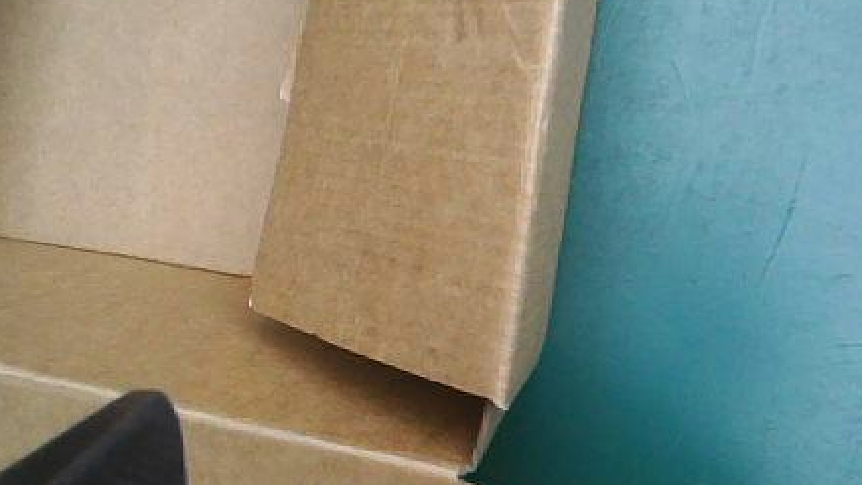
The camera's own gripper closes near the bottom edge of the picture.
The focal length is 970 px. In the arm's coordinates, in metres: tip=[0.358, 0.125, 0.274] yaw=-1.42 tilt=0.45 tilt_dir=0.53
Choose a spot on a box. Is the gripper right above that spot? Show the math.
Box: pixel (107, 18)
Where the gripper would land: (629, 344)
Error right in the image ≈ -0.176 m
Error up in the image ≈ 0.105 m
Image right, in the arm's axes = (cos(yaw), sin(yaw)) = (cos(-1.42), sin(-1.42)) = (0.150, -0.989)
Image up, in the arm's axes = (-sin(yaw), cos(yaw)) = (0.989, 0.150)
Move = error right × image right + error up × image up = -0.176 × (0.150, -0.989) + 0.105 × (0.989, 0.150) = (0.077, 0.190) m
New position = tip + move = (0.358, 0.125) + (0.077, 0.190) = (0.435, 0.315) m
Length of the move = √(0.077² + 0.190²) = 0.205 m
Lined up (within 0.02 m)? 0.205 ≥ 0.02, so no
